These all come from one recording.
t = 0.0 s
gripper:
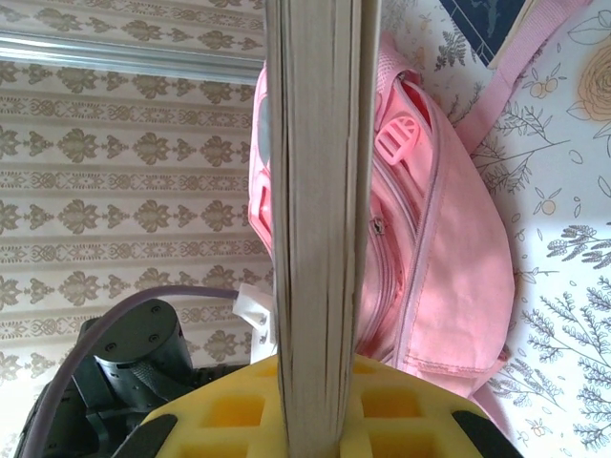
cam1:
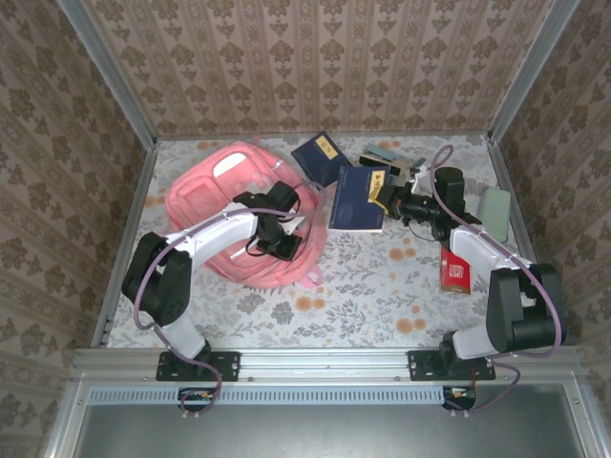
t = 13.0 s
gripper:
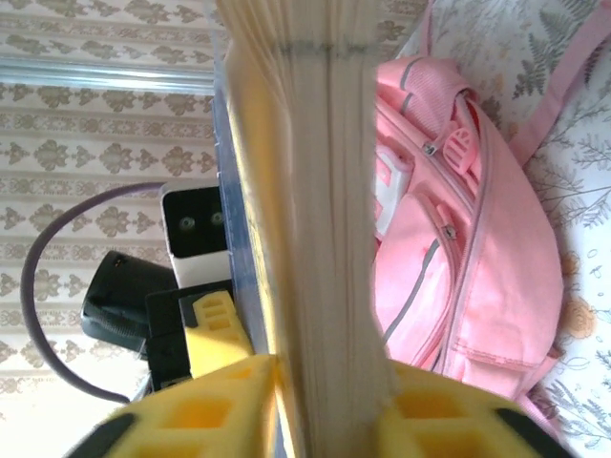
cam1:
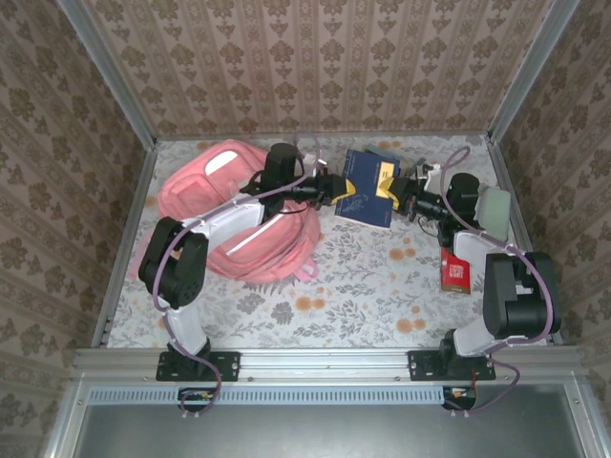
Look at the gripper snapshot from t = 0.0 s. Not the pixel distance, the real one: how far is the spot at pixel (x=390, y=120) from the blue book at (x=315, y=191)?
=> The straight-line distance between the spot at pixel (x=390, y=120) and the blue book at (x=315, y=191) is 29.2 cm.
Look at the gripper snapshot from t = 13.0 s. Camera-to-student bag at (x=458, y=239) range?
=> The distance between the lens and the student bag at (x=458, y=239) is 34.3 cm.
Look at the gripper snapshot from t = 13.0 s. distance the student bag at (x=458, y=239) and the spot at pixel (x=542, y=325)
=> The student bag at (x=458, y=239) and the spot at pixel (x=542, y=325) sit about 10.3 cm from each other.
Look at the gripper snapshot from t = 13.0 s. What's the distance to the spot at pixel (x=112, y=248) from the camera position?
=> The estimated depth of the spot at pixel (x=112, y=248) from the camera is 80.5 cm.
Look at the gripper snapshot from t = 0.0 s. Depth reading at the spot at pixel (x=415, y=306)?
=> The camera sees the spot at pixel (x=415, y=306) at a depth of 27.4 cm.
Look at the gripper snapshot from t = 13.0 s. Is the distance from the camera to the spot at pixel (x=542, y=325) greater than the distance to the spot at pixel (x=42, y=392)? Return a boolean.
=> False
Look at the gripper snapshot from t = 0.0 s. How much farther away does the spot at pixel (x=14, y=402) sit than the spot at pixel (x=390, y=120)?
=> Seen from the camera, the spot at pixel (x=14, y=402) lies further off than the spot at pixel (x=390, y=120) by about 36.3 cm.
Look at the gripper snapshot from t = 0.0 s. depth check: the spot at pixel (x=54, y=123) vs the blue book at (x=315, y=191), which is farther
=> Comparing the blue book at (x=315, y=191) and the spot at pixel (x=54, y=123), the more distant object is the spot at pixel (x=54, y=123).
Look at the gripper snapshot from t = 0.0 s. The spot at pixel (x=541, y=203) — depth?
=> The spot at pixel (x=541, y=203) has a depth from the camera of 24.0 cm.
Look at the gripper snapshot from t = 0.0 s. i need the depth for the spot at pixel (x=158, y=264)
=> The z-distance from the camera to the spot at pixel (x=158, y=264) is 77.1 cm.
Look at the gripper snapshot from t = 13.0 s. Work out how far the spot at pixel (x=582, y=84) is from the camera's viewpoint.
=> The picture puts the spot at pixel (x=582, y=84) at a depth of 26.3 cm.
